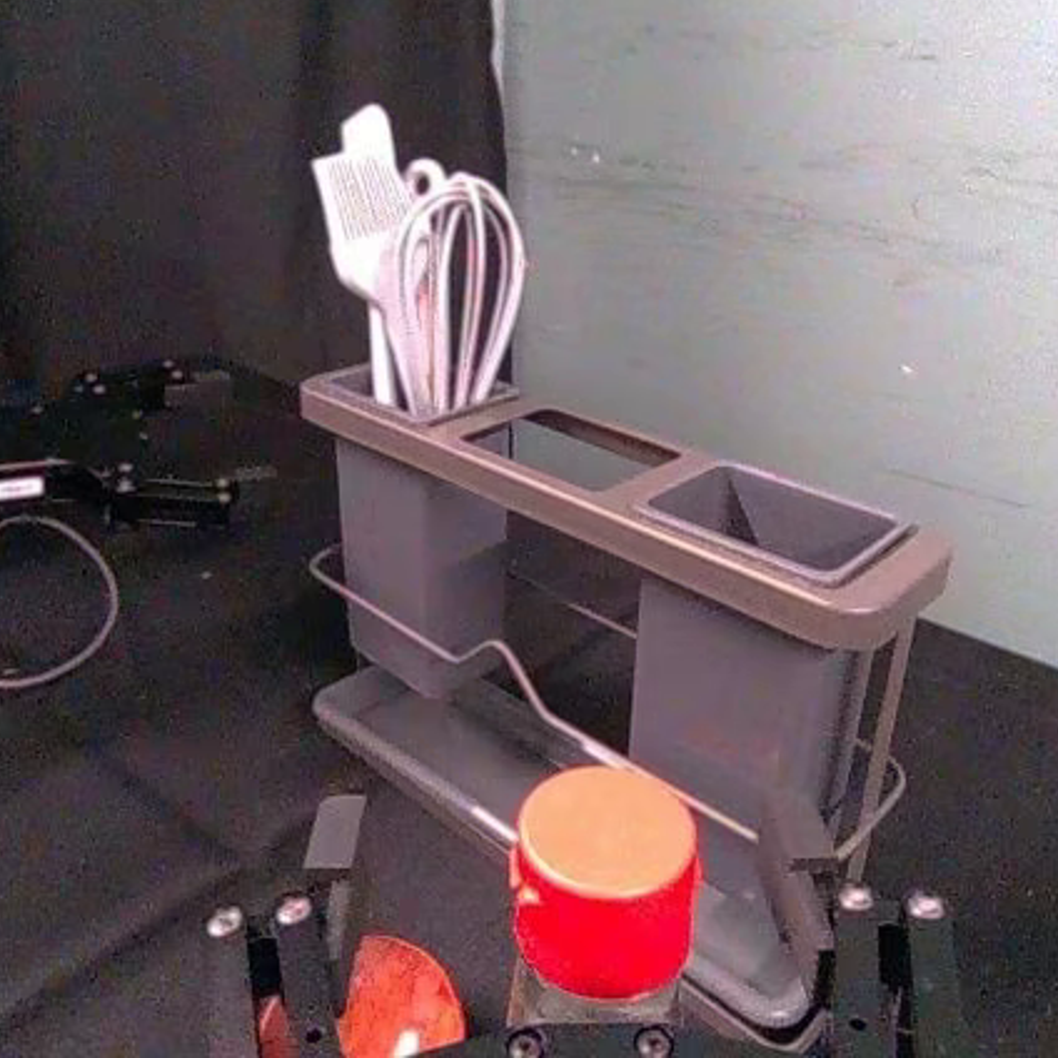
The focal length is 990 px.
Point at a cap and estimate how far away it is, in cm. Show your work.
Pixel: (605, 882)
Opposite edges: (606, 767), (606, 1001)
Span in pixels = 1001 - 767 = 234 px
Physical span ≈ 3.5 cm
Distance = focal length × physical span / span in pixels = 990 × 3.5 / 234 = 14.8 cm
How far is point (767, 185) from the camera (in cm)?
82.7
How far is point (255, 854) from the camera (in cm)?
37.6
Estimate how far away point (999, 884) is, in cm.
37.0
